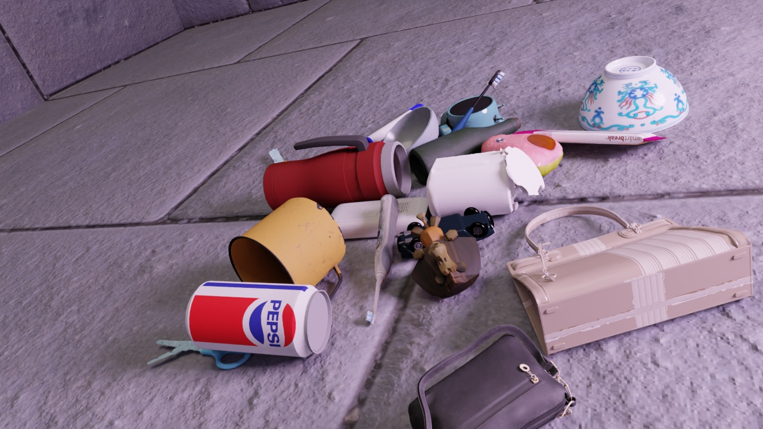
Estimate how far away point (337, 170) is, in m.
0.728
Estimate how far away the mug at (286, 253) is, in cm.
62.5
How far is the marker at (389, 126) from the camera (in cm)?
97.6
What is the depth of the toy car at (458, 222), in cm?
62.7
